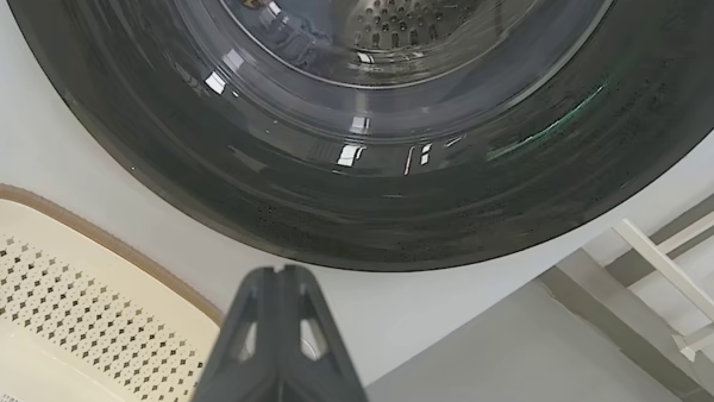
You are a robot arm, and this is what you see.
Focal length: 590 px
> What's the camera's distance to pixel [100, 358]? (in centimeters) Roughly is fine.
about 52 cm
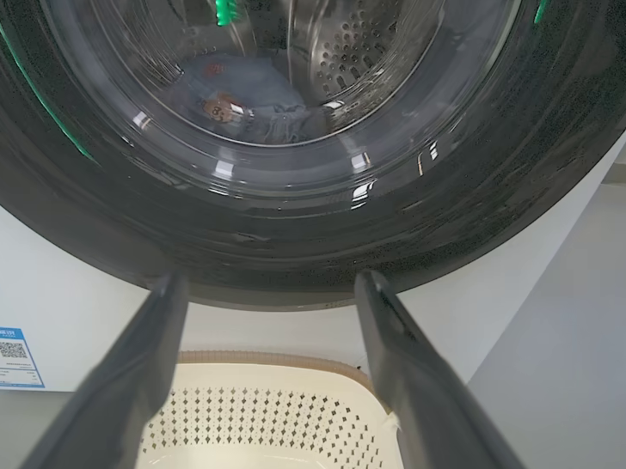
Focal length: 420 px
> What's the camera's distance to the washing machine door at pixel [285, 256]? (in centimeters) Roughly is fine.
about 33 cm
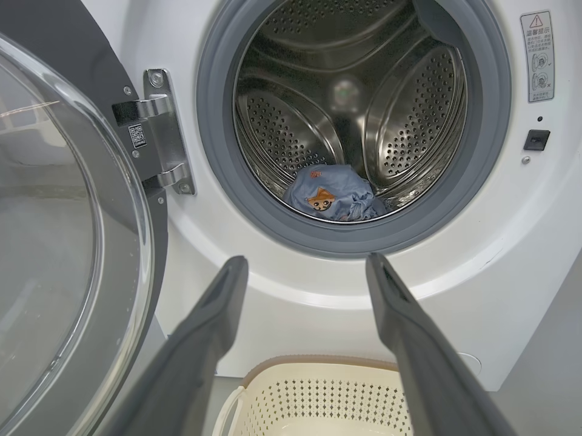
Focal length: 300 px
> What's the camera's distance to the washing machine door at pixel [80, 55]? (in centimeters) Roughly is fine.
about 22 cm
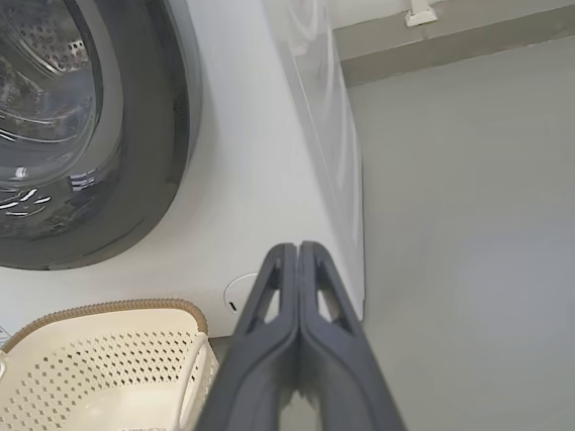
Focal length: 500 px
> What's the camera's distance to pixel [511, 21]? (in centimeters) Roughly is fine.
about 105 cm
